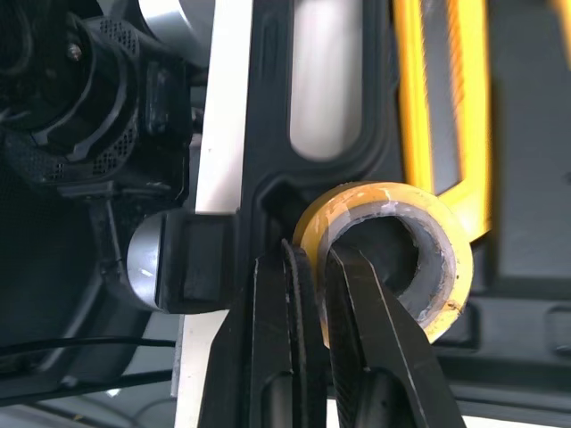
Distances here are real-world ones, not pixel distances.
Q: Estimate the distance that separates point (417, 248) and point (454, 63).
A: 62 millimetres.
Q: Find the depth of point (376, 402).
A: 59 millimetres.
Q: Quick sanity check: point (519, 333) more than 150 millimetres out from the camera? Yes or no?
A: No.
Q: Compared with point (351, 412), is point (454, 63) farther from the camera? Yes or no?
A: Yes.
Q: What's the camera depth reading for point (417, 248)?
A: 105 millimetres.
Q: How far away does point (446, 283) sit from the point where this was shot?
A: 94 millimetres.
